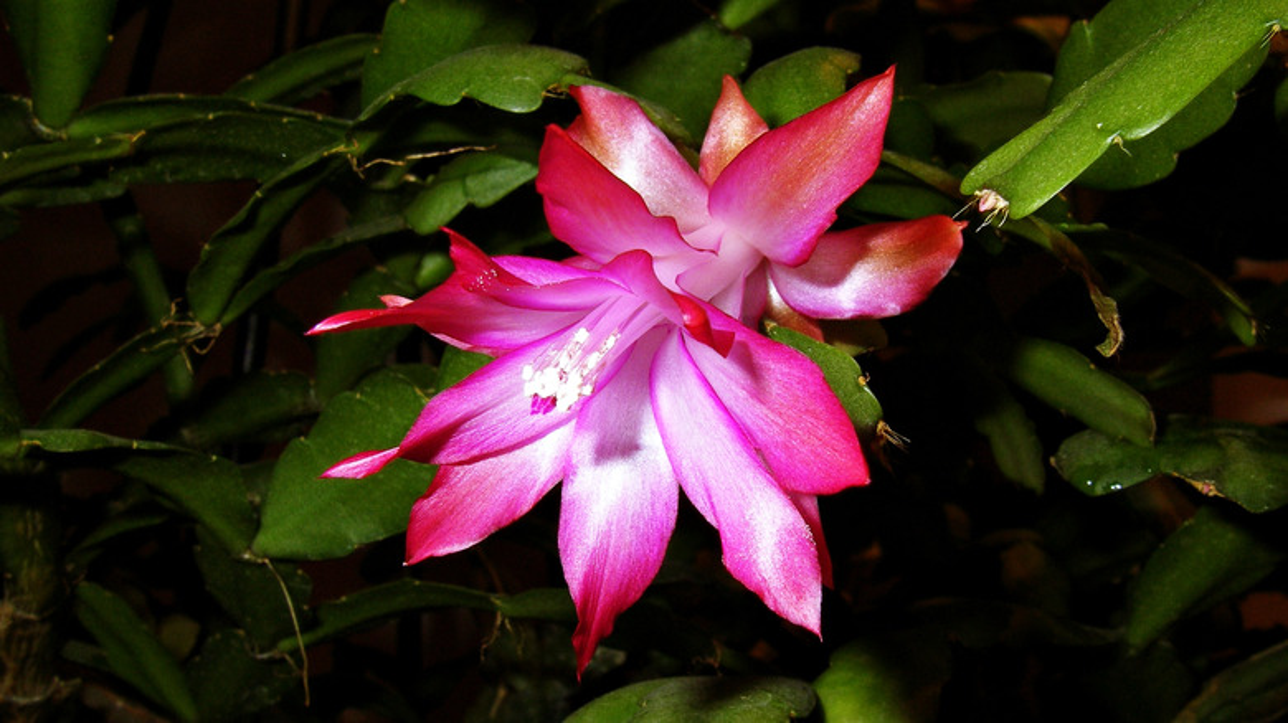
Query: What would you say the width of the flower petal located at <616, 504> is? I need it in inches. Format: JSON
Result: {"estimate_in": 0.5}
Query: What's the as-the-crow-flies distance from the flower petal located at <616, 504> to the flower center located at <565, 372>? I need it in inches. Format: JSON
Result: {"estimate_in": 0.6}
Query: Could you tell me how long the flower petal located at <616, 504> is in the real world? I need it in inches. Format: JSON
Result: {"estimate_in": 1.5}
